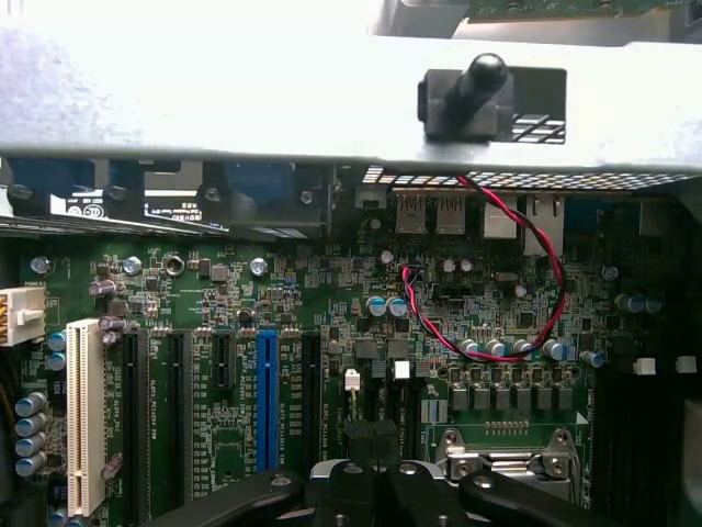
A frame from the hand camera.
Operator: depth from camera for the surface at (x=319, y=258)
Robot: 0.206 metres from the camera.
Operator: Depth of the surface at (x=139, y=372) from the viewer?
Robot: The surface at (x=139, y=372) sits about 0.195 metres away.
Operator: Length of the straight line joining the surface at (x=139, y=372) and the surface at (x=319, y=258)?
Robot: It's about 0.097 metres.
